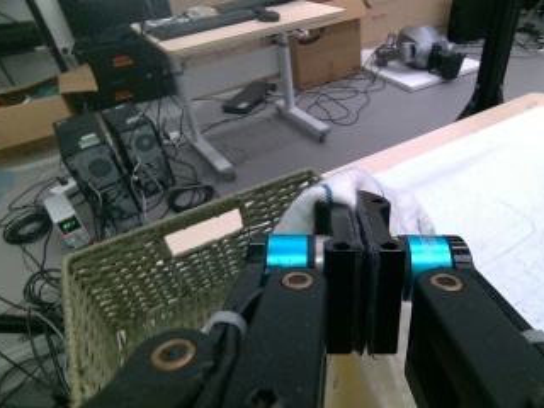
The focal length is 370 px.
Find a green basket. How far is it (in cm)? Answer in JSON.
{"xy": [138, 291], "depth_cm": 38.7}
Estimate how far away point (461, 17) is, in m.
2.988
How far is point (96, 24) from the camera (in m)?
2.327
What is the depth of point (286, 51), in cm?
195.9
